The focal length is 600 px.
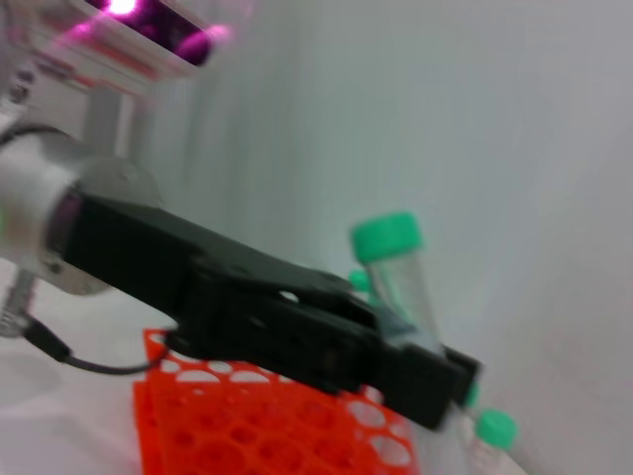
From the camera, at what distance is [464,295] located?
0.564 meters

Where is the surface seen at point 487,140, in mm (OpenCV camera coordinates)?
(148, -90, 545)

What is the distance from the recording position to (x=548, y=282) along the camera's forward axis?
487mm

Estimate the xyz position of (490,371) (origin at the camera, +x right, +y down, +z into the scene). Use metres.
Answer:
(0.149, 0.118, 0.537)

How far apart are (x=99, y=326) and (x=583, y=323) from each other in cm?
40.6

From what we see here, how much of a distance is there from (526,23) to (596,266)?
0.215 metres

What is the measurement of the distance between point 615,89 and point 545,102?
0.196 feet

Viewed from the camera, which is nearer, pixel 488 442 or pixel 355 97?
pixel 488 442

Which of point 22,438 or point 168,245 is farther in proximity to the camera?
point 22,438

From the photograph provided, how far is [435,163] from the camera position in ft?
1.968

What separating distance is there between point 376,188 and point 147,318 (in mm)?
284

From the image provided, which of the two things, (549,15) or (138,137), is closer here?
(549,15)

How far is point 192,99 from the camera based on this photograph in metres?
1.098

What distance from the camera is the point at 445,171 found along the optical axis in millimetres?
588

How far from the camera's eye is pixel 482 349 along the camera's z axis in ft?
1.790

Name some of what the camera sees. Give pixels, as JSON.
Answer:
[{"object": "tube", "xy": [398, 280]}, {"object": "rack", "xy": [252, 428]}]

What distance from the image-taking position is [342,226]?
732mm

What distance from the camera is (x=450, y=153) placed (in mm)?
583
